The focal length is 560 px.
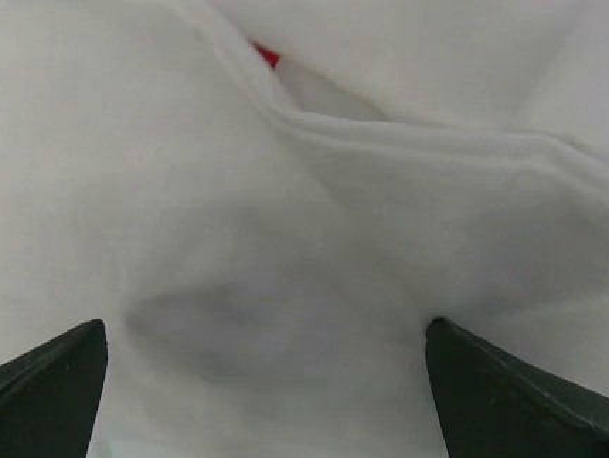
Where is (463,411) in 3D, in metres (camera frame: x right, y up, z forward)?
(0.035, -0.040, 0.122)

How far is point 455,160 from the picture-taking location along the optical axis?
5.20 inches

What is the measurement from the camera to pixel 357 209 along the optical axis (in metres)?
0.142

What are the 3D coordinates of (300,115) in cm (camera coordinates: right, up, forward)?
(-0.1, 2.7, 13.6)

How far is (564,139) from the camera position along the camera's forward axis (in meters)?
0.130

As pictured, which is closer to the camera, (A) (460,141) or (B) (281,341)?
(A) (460,141)

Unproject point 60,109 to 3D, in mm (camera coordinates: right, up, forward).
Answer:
(-65, 32, 148)

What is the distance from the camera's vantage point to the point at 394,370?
0.155 m

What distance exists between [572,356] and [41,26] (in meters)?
0.161

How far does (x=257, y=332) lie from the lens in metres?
0.157

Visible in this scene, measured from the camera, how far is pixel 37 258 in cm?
16.4

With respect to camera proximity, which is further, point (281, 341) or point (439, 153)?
point (281, 341)

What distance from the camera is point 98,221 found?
0.156m

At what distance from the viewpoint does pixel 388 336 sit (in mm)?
152

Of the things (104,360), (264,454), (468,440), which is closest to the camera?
(468,440)

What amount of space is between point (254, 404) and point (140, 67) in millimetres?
101

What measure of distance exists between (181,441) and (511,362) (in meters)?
0.113

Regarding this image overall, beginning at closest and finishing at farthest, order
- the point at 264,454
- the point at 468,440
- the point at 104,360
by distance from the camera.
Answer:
1. the point at 468,440
2. the point at 104,360
3. the point at 264,454

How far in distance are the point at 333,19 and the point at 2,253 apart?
0.390ft

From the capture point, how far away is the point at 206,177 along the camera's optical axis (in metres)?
0.146

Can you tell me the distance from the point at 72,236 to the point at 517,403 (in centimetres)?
12.5

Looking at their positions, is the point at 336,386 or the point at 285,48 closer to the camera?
the point at 285,48

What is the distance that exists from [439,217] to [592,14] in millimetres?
52
